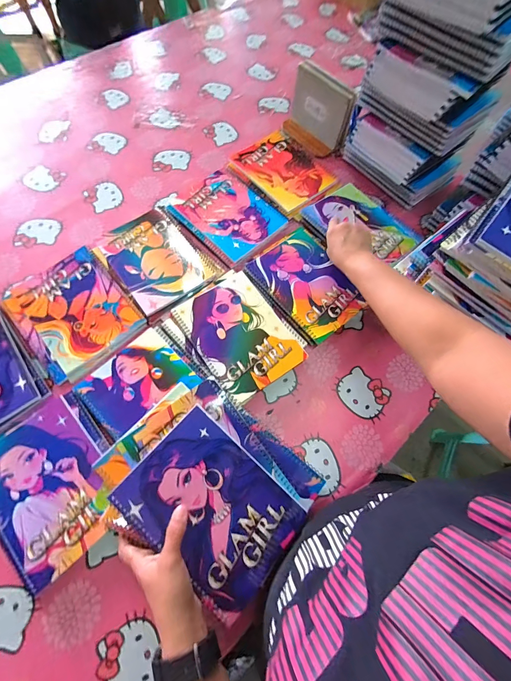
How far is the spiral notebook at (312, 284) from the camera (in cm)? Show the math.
Edge pixels: (273, 244), (340, 329)
True span ~ 20.2 cm
Span in the image = sqrt((340 - 273)**2 + (329 - 244)**2) = 108 px
Focal length ~ 300 px
Depth = focal length * true span / span in the image = 300 * 20.2 / 108 = 56.1 cm
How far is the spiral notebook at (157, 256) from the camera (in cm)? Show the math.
Edge pixels: (126, 223), (187, 297)
True span ~ 18.1 cm
Span in the image = sqrt((187 - 126)**2 + (297 - 223)**2) = 96 px
Depth = focal length * true span / span in the image = 300 * 18.1 / 96 = 56.6 cm
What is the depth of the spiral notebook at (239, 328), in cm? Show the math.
Edge pixels: (207, 289), (273, 383)
True span ~ 19.5 cm
Span in the image = sqrt((273 - 207)**2 + (383 - 289)**2) = 115 px
Depth = focal length * true span / span in the image = 300 * 19.5 / 115 = 50.9 cm
